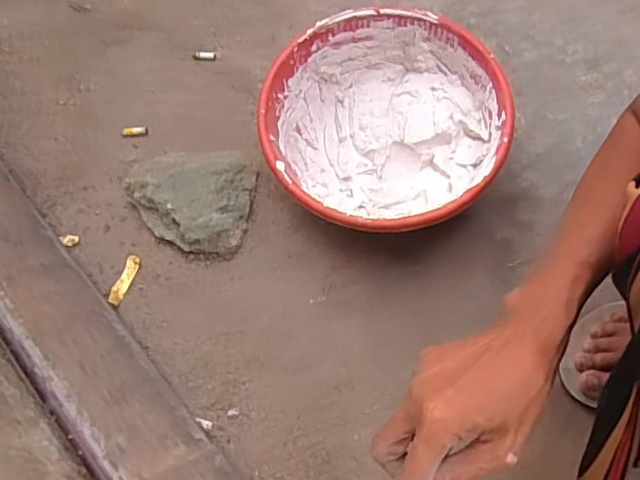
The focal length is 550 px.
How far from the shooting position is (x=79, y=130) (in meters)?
0.707

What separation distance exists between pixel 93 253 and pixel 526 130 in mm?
513

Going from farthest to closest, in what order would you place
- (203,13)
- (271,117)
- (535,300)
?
(203,13) > (271,117) > (535,300)

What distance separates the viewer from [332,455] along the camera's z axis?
54.2cm

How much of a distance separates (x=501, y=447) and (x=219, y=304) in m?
0.361

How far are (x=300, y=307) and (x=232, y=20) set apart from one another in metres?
0.404

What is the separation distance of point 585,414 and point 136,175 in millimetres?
524

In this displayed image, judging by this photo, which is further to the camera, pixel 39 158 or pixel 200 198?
pixel 39 158

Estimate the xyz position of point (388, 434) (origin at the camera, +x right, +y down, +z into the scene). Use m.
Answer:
(0.043, 0.118, 0.348)

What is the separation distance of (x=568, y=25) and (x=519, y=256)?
338mm

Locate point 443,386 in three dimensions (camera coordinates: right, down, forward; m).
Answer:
(0.073, 0.085, 0.323)

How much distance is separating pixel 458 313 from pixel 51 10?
2.234 feet

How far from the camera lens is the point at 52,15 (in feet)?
2.556

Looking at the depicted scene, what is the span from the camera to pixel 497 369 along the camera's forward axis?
326mm

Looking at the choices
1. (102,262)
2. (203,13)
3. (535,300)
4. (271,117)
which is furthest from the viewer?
(203,13)

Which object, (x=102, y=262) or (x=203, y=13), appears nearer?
(x=102, y=262)

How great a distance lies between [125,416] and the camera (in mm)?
502

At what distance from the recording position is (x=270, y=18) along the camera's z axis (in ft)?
2.403

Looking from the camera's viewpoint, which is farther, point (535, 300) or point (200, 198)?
point (200, 198)

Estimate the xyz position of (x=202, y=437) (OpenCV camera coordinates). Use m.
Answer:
(-0.099, 0.170, 0.516)

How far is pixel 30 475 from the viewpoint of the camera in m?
0.443

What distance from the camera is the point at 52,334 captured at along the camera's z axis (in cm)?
52.8

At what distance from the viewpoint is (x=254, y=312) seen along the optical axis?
0.601 m
